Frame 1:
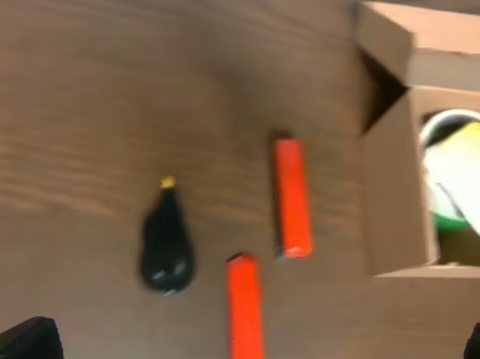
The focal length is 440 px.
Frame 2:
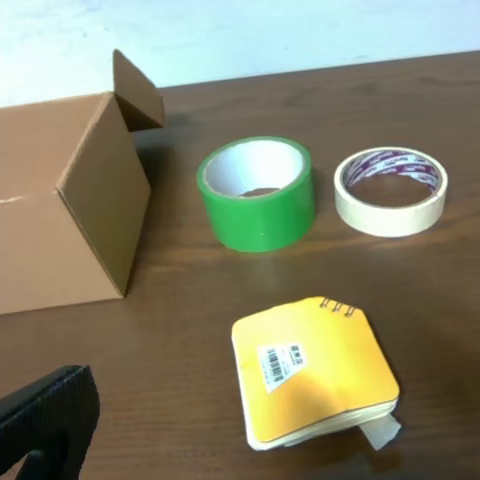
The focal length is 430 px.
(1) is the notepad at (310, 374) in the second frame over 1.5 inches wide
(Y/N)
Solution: Y
